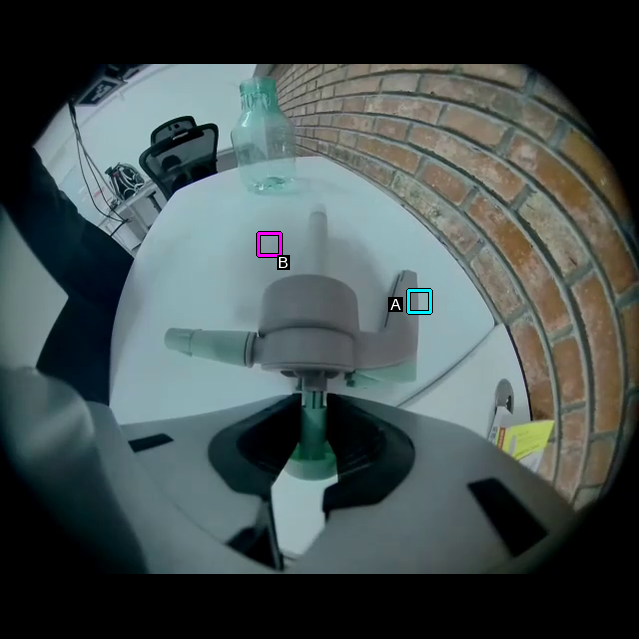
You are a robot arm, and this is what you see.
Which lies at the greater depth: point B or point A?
That's point B.
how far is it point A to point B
Around 21.1 centimetres.
